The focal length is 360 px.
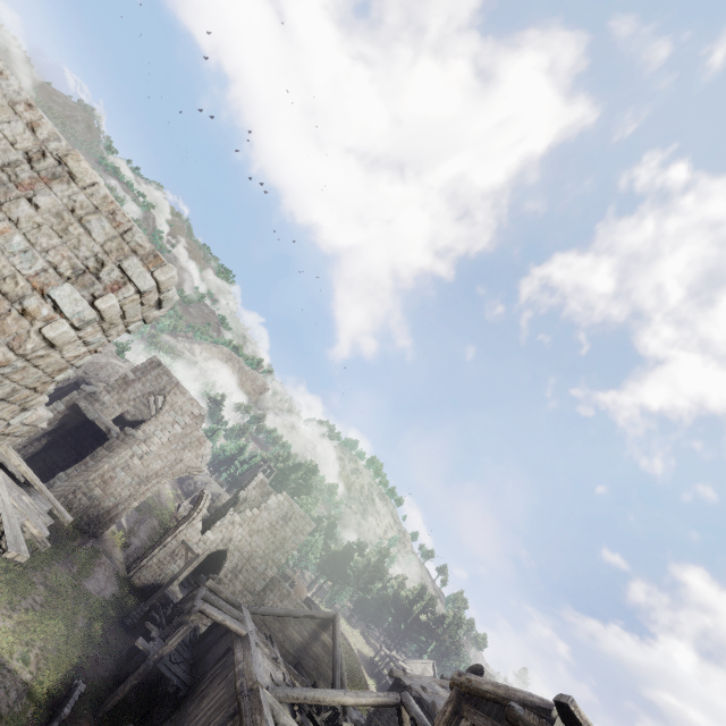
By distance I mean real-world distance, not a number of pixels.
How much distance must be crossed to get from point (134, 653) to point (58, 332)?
829 inches

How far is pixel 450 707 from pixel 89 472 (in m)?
25.2

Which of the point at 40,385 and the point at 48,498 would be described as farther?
the point at 48,498

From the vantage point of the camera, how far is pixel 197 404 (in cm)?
2888

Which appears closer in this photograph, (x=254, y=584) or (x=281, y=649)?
(x=281, y=649)

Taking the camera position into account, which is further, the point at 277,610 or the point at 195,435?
the point at 195,435

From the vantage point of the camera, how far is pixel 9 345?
19.1ft

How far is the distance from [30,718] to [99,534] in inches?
565

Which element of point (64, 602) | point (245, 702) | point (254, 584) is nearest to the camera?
point (245, 702)

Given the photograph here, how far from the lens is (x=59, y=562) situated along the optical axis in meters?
19.6

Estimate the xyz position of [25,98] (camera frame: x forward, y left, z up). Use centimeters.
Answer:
(666, 620, 486)

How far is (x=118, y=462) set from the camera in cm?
2573

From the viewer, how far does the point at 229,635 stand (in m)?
17.8

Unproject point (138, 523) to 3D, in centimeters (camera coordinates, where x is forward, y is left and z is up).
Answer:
(3303, 2039, -1461)

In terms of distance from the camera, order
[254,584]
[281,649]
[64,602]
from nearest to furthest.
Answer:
[64,602] → [281,649] → [254,584]

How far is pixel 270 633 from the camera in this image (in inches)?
821

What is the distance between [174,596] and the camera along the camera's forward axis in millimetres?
24578

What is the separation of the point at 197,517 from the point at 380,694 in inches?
738

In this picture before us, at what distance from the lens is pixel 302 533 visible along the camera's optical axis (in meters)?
30.0

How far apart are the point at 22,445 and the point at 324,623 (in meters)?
20.7

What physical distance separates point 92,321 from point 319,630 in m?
23.0

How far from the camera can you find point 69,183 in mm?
6703

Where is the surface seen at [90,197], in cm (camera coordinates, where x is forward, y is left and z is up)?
(681, 512, 310)
